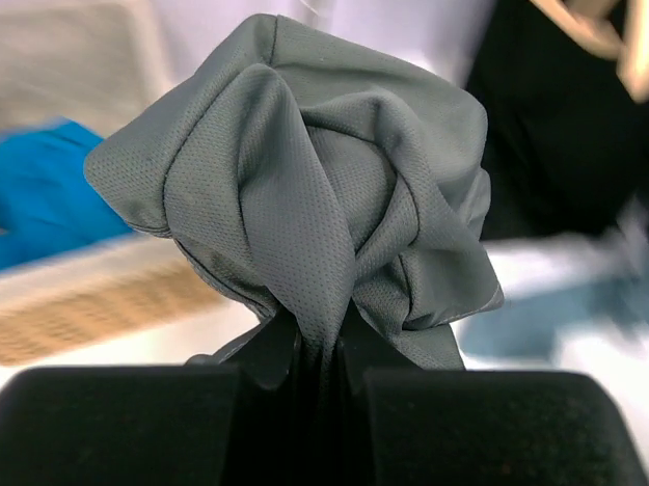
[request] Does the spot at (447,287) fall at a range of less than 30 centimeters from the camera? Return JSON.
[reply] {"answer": true}
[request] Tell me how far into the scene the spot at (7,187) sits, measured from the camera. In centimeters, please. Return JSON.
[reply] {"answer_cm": 44.0}
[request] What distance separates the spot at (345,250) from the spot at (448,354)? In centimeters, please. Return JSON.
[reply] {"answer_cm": 8.9}
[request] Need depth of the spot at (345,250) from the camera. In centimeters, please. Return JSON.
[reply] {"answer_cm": 10.9}
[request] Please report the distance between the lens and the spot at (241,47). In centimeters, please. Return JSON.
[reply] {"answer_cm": 14.3}
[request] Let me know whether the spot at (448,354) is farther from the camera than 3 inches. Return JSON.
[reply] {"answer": true}
